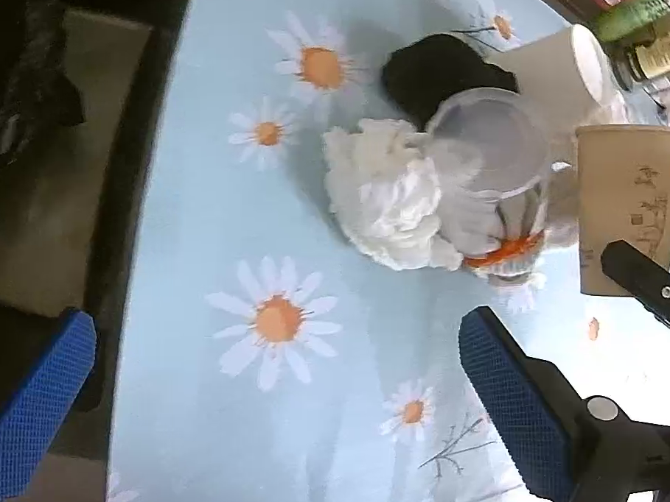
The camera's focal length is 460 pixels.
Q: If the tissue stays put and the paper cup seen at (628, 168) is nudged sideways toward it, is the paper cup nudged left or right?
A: left
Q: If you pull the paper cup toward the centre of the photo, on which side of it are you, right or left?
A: left
